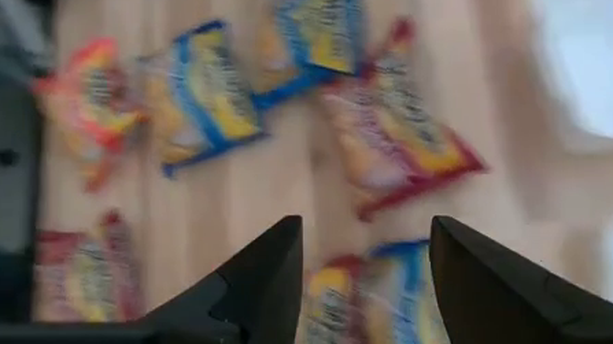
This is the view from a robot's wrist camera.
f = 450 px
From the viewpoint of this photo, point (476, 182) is 37.6 cm away.
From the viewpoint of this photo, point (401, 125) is 35.3 cm away.
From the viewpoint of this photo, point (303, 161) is 42.9 cm away.
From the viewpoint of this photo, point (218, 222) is 44.4 cm away.
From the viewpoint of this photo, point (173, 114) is 44.3 cm away.
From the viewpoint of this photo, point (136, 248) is 46.5 cm away.
